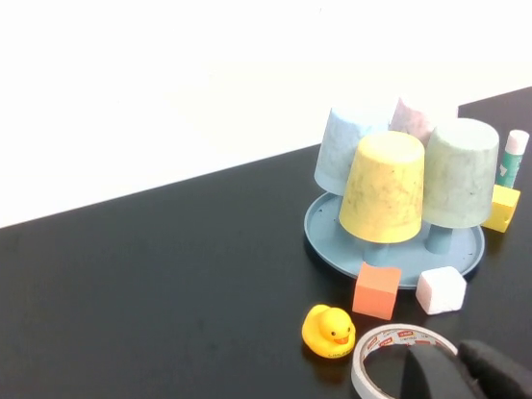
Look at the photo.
Would you mind estimating how wide the white cube at (441, 287) is? Answer in mm.
47 millimetres
Am I right that the orange block at (376, 286) is wider than 66 millimetres?
nope
Can I get the width of the yellow tapered cup at (381, 211)? Answer in mm.
71 millimetres
